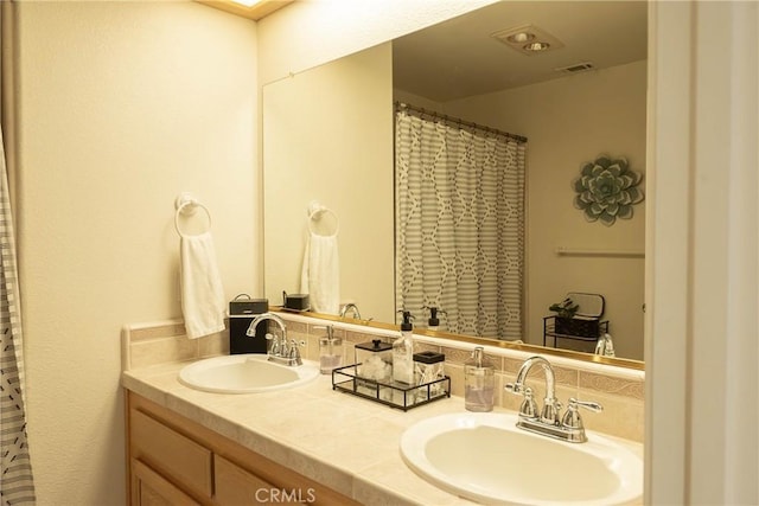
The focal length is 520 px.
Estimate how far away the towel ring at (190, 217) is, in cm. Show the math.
Endpoints: (182, 192), (182, 237)
Actual span ≈ 16.7 cm
Apparent span = 237 − 192 = 45 px
Depth = focal length × actual span / apparent span = 520 × 16.7 / 45 = 193.0 cm
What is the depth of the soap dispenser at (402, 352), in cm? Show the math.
Endpoints: (403, 310), (403, 384)
Actual span ≈ 20.8 cm
Apparent span = 384 − 310 = 74 px
Depth = focal length × actual span / apparent span = 520 × 20.8 / 74 = 146.2 cm
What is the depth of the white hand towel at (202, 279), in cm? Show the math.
Endpoints: (195, 234), (208, 336)
Actual span ≈ 37.7 cm
Apparent span = √((208 − 195)² + (336 − 234)²) = 103 px
Depth = focal length × actual span / apparent span = 520 × 37.7 / 103 = 190.3 cm
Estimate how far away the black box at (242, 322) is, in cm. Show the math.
Endpoints: (246, 294), (246, 354)
Actual span ≈ 23.3 cm
Apparent span = 354 − 294 = 60 px
Depth = focal length × actual span / apparent span = 520 × 23.3 / 60 = 201.9 cm
